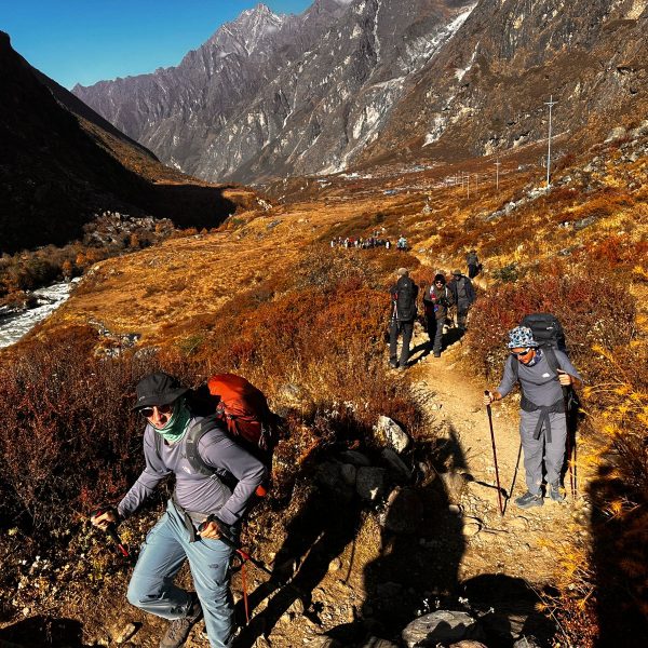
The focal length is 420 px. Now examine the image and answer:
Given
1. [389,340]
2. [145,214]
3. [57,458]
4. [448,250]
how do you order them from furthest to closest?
[145,214] → [448,250] → [389,340] → [57,458]

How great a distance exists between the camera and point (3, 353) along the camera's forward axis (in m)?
17.7

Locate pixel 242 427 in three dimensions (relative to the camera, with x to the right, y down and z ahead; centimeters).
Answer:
(-58, 74, 299)

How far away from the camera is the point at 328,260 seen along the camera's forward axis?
18.4m

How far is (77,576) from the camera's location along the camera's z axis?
350 centimetres

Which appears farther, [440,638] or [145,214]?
[145,214]

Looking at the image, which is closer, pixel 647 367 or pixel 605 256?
pixel 647 367

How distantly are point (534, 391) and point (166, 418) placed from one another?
3.73 metres

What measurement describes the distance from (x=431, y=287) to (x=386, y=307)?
2.09 m

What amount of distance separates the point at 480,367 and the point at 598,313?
2155mm

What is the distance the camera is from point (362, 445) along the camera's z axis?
550 centimetres

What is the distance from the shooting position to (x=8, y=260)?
38.8 m

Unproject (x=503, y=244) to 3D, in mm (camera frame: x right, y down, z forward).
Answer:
(7179, -3169, 16703)

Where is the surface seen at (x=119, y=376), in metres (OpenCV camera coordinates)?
(-2.68, 0.69, 5.48)

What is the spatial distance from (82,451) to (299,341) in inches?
212

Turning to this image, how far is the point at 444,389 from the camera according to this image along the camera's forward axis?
7895 millimetres

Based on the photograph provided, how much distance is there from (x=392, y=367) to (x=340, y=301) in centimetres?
292

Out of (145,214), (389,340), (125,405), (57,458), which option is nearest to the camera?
(57,458)

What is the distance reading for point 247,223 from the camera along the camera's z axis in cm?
5862

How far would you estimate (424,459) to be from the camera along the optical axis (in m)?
5.56

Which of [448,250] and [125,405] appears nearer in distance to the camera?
[125,405]

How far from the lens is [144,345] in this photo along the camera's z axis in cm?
1642

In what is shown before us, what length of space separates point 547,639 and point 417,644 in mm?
911
